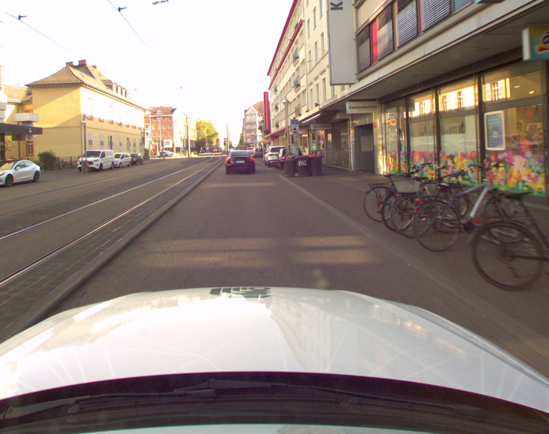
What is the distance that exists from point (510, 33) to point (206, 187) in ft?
34.6

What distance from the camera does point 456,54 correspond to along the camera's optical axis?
343 inches

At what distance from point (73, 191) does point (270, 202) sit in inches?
329

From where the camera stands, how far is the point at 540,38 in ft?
21.5

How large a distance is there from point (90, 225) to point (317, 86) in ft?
83.3

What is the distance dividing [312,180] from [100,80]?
44.5 metres

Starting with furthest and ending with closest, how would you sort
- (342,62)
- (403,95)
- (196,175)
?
(196,175) → (342,62) → (403,95)

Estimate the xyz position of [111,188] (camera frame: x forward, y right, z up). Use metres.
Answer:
(14.40, -6.64, 1.10)

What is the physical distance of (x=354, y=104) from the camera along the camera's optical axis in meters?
16.2

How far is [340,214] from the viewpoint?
28.2 ft

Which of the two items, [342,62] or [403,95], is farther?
[342,62]

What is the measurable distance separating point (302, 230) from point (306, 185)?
7719 mm

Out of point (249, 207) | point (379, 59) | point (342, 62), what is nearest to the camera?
point (249, 207)

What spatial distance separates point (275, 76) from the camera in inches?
2270

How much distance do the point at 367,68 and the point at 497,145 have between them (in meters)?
8.96

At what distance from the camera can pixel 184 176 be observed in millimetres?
19725

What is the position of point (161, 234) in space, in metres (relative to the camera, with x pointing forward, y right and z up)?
(6.62, -2.05, -0.31)

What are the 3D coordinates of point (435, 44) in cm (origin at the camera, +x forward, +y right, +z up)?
(839, 370, 392)

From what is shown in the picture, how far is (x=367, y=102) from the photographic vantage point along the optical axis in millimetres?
16229

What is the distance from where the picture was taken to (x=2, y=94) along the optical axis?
23.5m

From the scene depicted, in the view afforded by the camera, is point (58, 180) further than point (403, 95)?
Yes

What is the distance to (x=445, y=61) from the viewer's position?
9.37m

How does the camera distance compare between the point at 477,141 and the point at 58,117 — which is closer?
the point at 477,141
